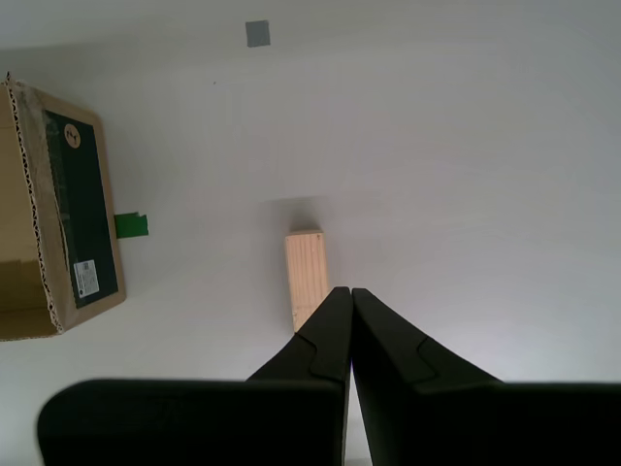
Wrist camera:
Calculate the distance from point (595, 47) to point (475, 280). Measure in millimeters. No need to be exact. Answer: 272 mm
If I'm looking through this camera, how far away is point (475, 280)? Measure in millimeters. No need to be exact. Answer: 415 mm
Let me know the depth of point (410, 145). Measure in millimeters. No need to be exact. Answer: 401 mm
What is the depth value of point (220, 151)? Measure in millimeters. No need to be exact. Answer: 397 mm
Quick one: depth of point (408, 345)? Measure in millimeters. No need to be exact. Answer: 71 mm
is point (595, 47) closer than 200 mm to the camera Answer: no
What's the camera depth reading for point (525, 357)? Measure in millimeters. No need to be exact. Answer: 422 mm
